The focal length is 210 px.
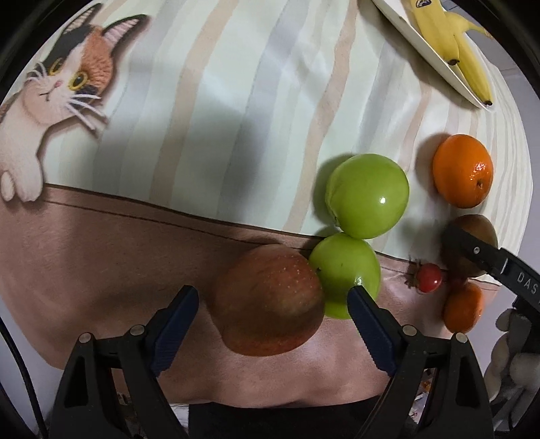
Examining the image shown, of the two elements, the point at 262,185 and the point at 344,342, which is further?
the point at 344,342

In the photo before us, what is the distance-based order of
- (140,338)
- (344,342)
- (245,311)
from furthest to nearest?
(344,342) > (245,311) > (140,338)

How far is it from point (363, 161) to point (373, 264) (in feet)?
0.19

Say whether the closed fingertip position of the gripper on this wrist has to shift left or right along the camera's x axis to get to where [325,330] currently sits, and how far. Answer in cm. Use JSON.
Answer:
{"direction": "right", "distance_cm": 4.1}

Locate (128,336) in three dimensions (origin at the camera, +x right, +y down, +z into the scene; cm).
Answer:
(-5.6, 4.2, 6.0)

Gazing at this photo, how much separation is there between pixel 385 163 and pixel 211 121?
9.2 centimetres

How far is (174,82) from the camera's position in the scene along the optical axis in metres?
0.07

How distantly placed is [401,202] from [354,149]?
4.3cm

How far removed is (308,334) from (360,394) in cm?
17.5

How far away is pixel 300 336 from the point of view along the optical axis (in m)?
0.09

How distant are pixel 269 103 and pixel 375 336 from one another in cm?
11.9

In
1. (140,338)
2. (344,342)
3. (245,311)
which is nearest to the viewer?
(140,338)

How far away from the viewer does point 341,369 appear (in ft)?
0.48

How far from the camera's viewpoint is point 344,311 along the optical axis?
11.1 centimetres

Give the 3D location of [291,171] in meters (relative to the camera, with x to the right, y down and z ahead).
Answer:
(0.011, -0.031, 0.108)

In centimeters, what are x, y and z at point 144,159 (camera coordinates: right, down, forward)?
(-6.4, -3.6, 8.7)

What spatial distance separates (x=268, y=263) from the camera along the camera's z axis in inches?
3.80

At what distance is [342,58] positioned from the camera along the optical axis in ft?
0.28

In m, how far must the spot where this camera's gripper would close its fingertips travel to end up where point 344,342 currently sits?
0.08

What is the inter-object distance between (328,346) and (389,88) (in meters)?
0.19

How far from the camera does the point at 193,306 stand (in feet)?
0.32

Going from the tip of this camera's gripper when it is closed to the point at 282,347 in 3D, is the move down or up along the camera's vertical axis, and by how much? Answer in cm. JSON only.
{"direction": "down", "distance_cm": 2.5}

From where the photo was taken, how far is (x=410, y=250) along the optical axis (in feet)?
0.47

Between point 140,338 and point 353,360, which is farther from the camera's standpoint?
point 353,360

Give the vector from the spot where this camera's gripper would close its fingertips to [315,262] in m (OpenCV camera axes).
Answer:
(0.026, -0.016, -0.014)

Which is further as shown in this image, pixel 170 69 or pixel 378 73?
pixel 378 73

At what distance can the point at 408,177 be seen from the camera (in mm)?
125
